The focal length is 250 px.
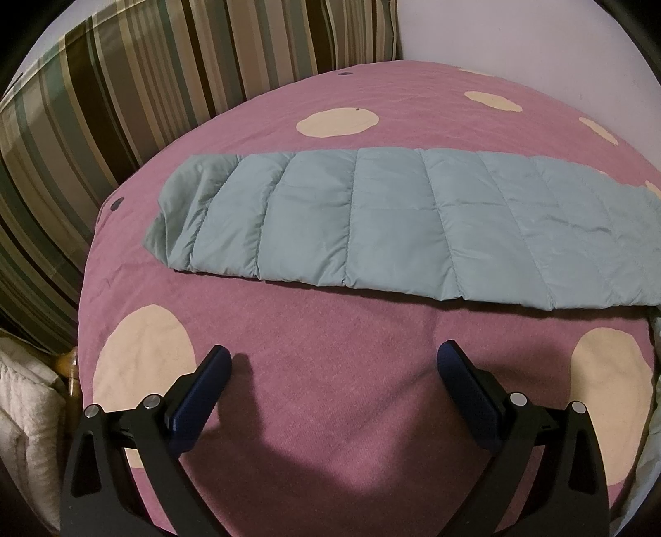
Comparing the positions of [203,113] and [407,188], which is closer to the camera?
[407,188]

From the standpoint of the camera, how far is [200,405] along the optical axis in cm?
8.0

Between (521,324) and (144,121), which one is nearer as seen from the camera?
(521,324)

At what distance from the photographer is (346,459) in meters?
0.091

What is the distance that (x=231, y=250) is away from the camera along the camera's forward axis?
0.503 ft

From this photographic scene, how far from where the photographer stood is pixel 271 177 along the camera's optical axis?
0.182 meters

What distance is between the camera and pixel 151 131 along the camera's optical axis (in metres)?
0.388

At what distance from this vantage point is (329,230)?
0.489ft

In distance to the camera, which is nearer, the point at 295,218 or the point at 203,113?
the point at 295,218

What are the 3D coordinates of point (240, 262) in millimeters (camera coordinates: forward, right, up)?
(150, -56, 9)

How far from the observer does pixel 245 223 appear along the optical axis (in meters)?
0.160

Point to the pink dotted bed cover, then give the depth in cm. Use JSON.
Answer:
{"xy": [330, 413], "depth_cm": 10.5}

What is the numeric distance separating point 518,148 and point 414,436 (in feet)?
1.074

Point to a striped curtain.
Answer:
[103,83]

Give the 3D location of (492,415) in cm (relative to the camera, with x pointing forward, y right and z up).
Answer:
(6.2, 5.1, -4.4)

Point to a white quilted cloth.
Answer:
(24, 413)

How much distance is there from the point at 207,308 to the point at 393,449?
0.130 meters

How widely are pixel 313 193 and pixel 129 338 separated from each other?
0.556 feet

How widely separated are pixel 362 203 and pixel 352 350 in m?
0.091

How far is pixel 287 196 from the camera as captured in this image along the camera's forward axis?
0.550 feet
